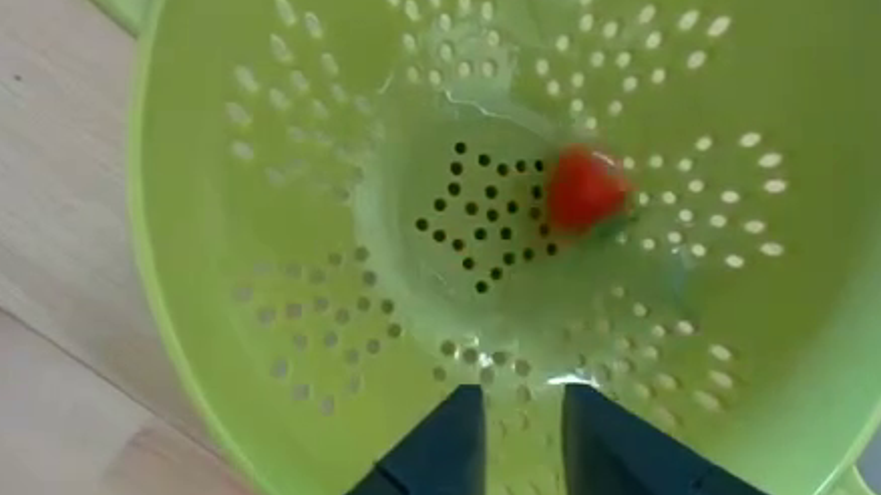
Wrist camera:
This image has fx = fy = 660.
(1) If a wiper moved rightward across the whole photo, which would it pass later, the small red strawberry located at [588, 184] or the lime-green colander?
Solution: the small red strawberry
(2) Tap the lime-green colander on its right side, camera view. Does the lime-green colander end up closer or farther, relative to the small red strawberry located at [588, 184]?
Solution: farther
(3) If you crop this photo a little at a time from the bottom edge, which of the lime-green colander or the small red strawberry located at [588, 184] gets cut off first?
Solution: the small red strawberry
